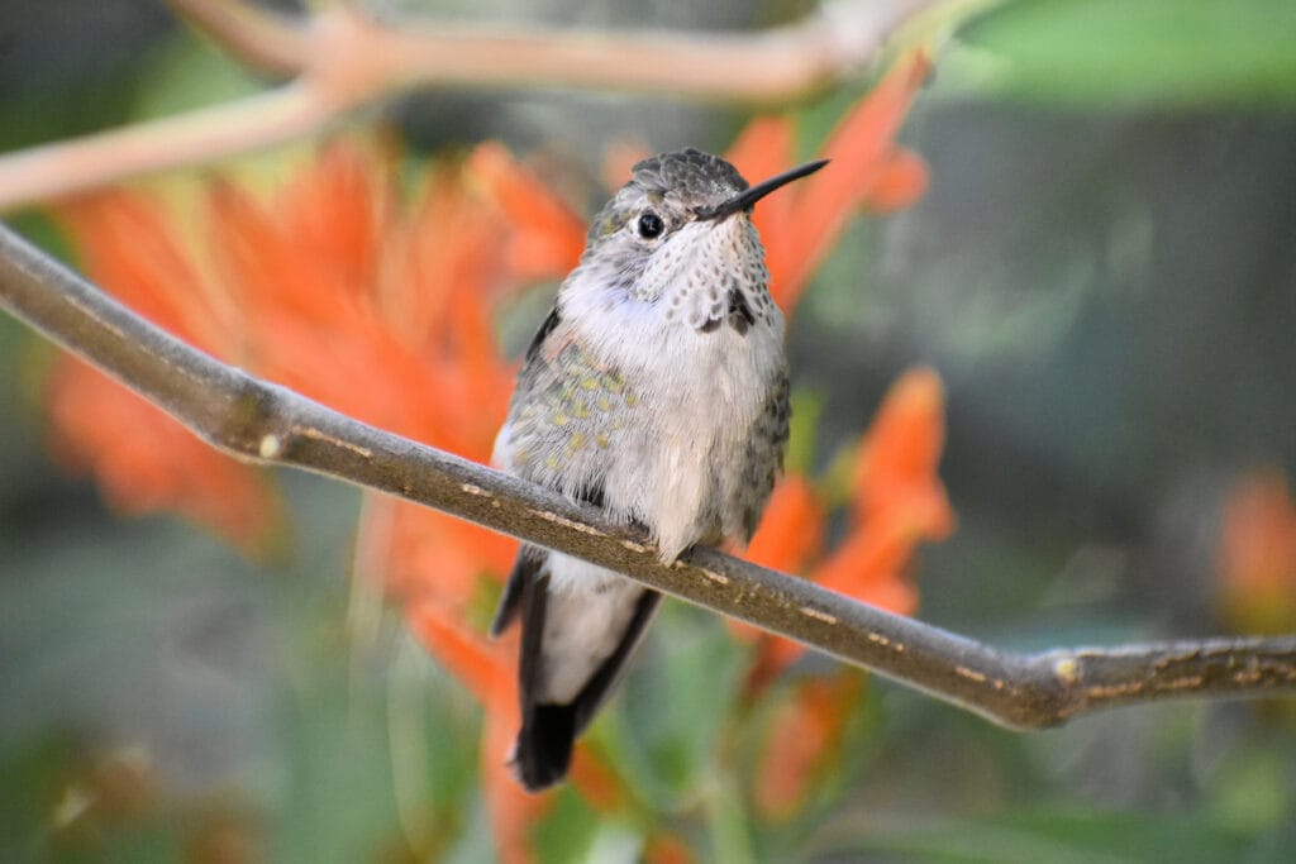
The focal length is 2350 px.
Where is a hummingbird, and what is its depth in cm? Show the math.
Location: (642, 424)
Edge pixels: (533, 787), (719, 160)
Apparent size = √((719 - 533)² + (787 - 160)²) = 654 px
True size ≈ 7.7 cm
Depth = focal length × true size / apparent size = 2350 × 7.7 / 654 = 27.7 cm
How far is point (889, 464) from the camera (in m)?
0.295
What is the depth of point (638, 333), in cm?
27.4
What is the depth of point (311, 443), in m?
0.233
